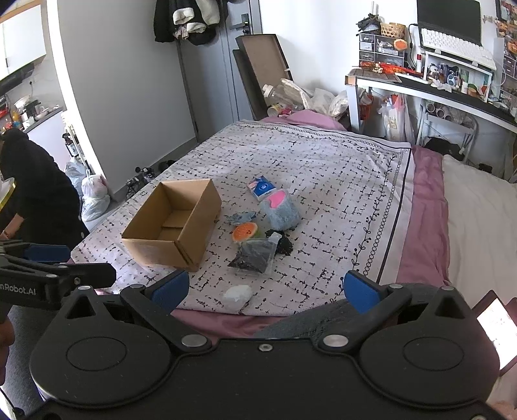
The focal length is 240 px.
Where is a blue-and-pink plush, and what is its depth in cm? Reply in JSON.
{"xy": [280, 210], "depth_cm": 47.0}
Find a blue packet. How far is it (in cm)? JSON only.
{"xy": [261, 188], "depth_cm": 59.7}
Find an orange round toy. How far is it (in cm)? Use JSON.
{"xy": [245, 231], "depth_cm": 48.6}
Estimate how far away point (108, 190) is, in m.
1.46
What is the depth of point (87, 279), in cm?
12.8
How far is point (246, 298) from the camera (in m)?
0.37
